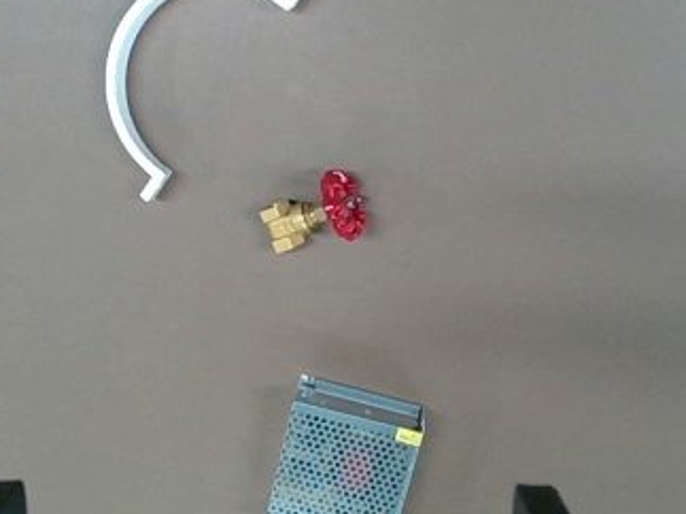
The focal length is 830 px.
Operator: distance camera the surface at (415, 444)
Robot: 614 mm.
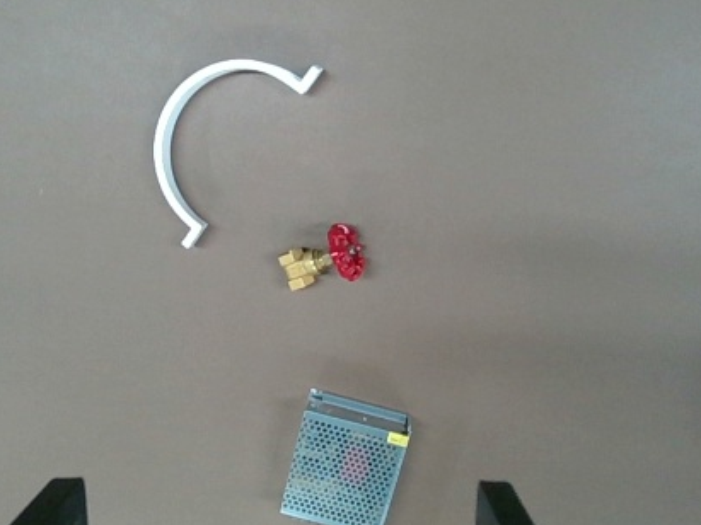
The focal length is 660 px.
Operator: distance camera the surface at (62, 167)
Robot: 612 mm.
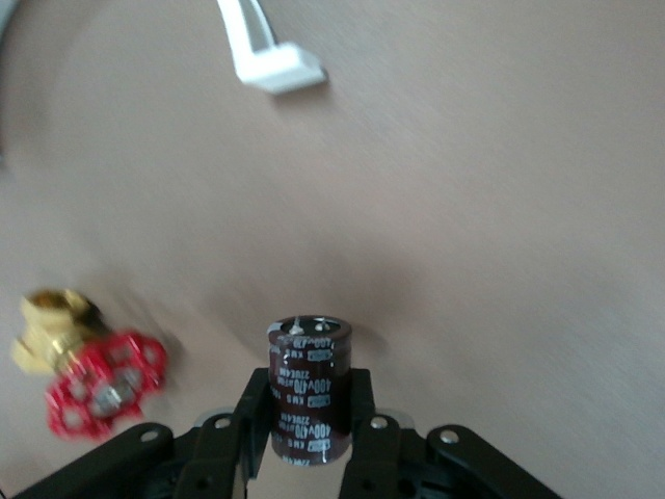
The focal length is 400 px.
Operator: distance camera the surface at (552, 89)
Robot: 146 mm.
